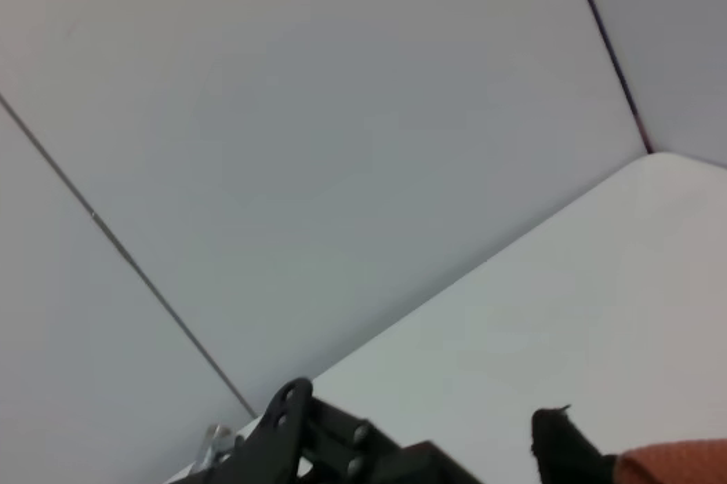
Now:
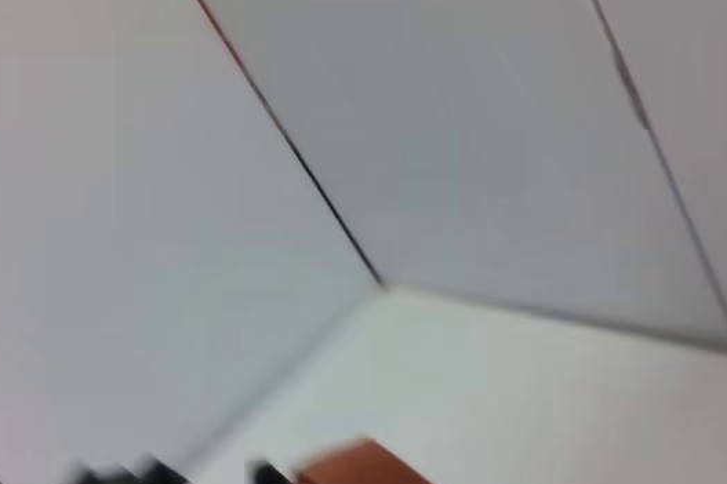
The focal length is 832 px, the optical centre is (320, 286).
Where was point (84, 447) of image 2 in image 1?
[280, 297]
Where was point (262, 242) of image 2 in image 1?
[515, 82]
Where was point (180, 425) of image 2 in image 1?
[385, 288]
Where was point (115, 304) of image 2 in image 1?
[331, 139]
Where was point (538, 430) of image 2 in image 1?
out of view
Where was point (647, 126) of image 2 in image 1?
out of view
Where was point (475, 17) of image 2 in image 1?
out of view
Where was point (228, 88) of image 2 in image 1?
out of view
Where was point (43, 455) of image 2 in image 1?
[236, 299]
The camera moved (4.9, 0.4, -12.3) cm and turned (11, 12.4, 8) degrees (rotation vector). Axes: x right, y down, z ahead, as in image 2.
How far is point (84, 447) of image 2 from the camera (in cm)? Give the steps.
In image 1: (280, 297)
Lens distortion: small
Without the rotation = (280, 297) rotated by (-11, -12.4, -8) degrees = (105, 482)
Parallax in y = 482 - 447 = 35 px
Pixels from centre = 482 - 286 = 196 px
Depth = (focal length · move down - pixels from centre · move ahead) / parallax = (832 · 0.4 - 196 · (-12.3)) / 35 = (332.8 - (-2410.8)) / 35 = 2743.6 / 35 = 78.4 cm
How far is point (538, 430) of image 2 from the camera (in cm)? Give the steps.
In image 1: out of view, so can't triangulate
Estimated depth ≈ 59.6 cm
